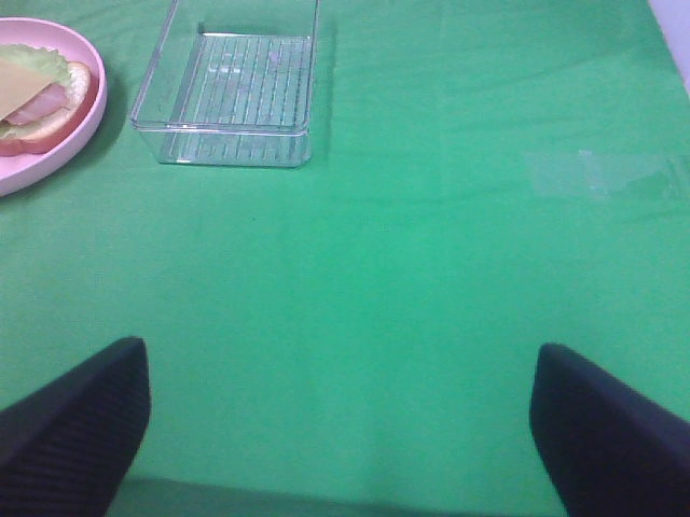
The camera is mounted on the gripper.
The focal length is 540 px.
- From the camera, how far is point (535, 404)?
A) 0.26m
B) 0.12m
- B
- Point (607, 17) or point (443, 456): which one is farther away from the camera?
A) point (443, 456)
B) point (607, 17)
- B
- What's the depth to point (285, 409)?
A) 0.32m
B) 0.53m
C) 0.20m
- A
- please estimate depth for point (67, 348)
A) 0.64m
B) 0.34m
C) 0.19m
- B
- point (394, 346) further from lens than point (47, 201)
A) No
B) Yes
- A
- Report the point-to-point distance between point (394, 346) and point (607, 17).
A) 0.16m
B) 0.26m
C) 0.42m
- C
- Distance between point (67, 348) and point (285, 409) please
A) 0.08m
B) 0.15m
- B
